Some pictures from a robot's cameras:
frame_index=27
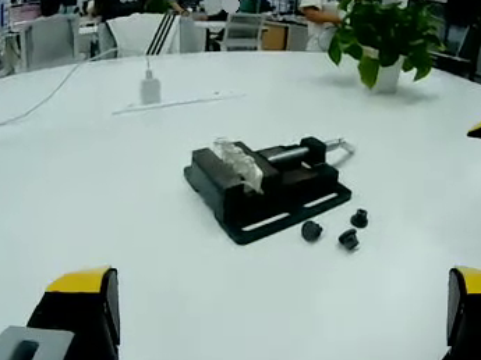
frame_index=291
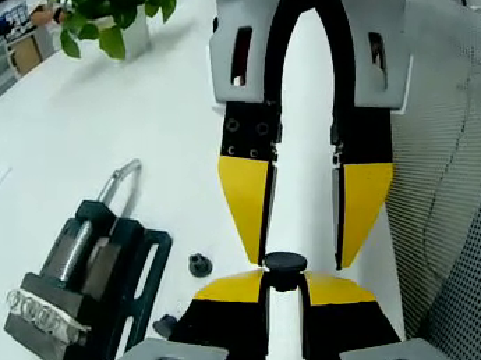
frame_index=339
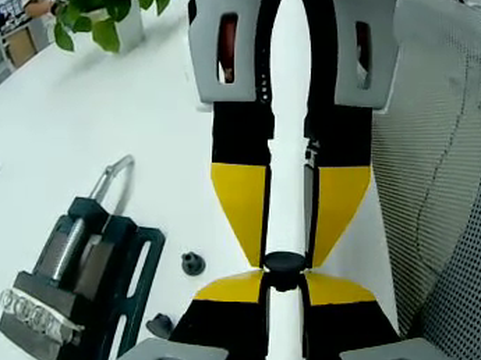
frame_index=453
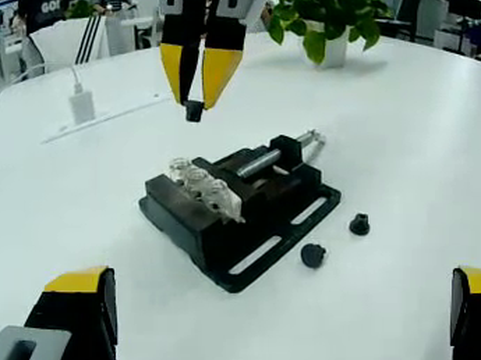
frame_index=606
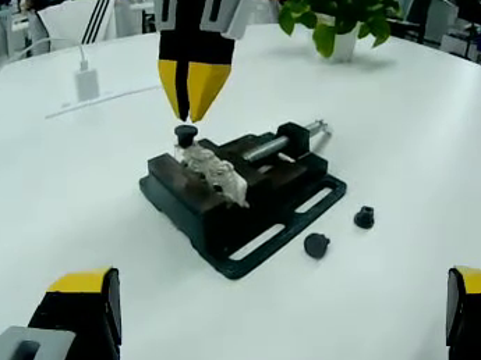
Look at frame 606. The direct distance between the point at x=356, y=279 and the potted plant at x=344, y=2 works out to 27.4 inches.
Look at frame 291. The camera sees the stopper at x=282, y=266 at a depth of 4.7 inches.
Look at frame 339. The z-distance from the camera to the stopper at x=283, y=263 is 4.7 inches.
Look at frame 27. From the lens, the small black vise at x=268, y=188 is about 11.0 inches away.
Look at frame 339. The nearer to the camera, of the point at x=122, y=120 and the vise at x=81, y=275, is the vise at x=81, y=275.
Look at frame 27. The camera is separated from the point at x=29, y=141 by 15.6 inches.
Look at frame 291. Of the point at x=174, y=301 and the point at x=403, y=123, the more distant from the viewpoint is the point at x=403, y=123.
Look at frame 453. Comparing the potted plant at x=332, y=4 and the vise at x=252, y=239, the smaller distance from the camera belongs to the vise.
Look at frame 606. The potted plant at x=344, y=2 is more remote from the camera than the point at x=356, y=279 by 16.7 inches.
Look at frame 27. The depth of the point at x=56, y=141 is 15.8 inches.
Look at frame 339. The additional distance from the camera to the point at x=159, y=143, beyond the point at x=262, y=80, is 9.6 inches.
